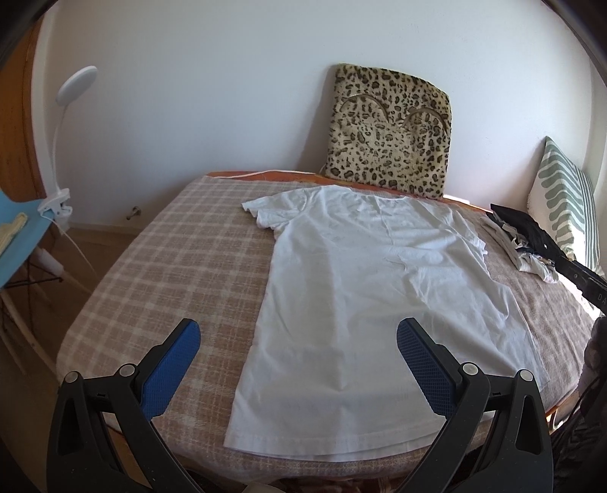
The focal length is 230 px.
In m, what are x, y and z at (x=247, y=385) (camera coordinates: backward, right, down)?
(-0.183, -0.047, 0.122)

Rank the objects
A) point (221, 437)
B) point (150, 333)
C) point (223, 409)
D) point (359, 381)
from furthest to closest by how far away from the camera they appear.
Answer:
point (150, 333), point (359, 381), point (223, 409), point (221, 437)

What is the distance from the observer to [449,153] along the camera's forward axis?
0.614m

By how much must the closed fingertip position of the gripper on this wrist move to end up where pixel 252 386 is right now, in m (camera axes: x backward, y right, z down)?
(-0.053, -0.042, 0.088)

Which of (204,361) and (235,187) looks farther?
(235,187)

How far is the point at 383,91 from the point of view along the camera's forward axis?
1.638ft

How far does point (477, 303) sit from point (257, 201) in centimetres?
43.7

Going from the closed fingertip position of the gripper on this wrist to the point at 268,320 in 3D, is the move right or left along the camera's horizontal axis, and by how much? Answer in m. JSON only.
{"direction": "left", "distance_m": 0.034}

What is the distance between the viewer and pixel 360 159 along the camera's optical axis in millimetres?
585

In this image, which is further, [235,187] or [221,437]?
[235,187]

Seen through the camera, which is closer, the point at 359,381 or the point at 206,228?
the point at 359,381

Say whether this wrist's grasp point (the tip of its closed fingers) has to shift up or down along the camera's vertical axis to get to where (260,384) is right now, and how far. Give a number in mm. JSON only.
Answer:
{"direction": "down", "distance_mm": 87}

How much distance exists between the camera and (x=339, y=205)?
0.467m

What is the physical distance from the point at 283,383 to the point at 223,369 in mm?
60

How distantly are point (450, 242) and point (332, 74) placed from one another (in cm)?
54.8

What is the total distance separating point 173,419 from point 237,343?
107 millimetres

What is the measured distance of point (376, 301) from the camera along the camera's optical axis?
0.269m

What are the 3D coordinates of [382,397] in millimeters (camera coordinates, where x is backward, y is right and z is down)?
(-174, 78, 135)

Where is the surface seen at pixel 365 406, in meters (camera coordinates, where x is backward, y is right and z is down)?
(-0.168, 0.059, 0.138)

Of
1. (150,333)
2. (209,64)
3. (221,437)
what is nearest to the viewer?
(221,437)

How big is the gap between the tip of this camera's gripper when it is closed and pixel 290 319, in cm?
12.6

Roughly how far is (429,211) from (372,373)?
41.5 cm

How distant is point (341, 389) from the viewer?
0.608 ft

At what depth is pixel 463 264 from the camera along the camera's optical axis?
33.6 cm

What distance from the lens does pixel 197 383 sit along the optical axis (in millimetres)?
181

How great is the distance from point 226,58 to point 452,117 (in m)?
0.734

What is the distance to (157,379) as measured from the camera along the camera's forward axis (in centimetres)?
6.1
